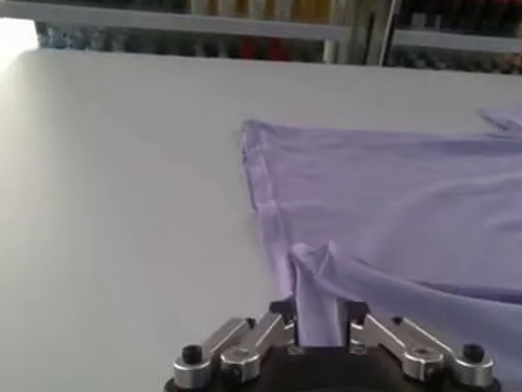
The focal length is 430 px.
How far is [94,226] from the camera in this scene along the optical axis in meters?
0.341

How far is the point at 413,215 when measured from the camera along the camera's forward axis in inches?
14.52

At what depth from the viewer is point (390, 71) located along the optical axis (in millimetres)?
672

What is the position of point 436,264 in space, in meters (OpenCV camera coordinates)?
(0.138, 0.054, 0.324)

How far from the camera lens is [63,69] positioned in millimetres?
570

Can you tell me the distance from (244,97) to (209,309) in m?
0.333

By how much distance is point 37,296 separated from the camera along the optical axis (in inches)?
11.16

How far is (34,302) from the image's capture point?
281 millimetres

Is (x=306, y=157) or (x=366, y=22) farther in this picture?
(x=366, y=22)

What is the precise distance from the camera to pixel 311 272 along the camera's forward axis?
0.292 metres

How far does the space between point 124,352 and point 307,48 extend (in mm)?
1253

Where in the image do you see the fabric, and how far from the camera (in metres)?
[460,221], 0.368 metres

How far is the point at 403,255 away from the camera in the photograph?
1.078ft

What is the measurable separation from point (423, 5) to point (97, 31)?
92.8 cm

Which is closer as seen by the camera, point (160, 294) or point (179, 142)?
point (160, 294)

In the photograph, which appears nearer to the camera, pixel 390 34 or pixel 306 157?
pixel 306 157

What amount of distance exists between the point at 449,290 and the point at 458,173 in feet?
0.613

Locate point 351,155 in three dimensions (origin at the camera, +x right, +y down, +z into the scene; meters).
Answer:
(0.097, -0.043, 0.449)
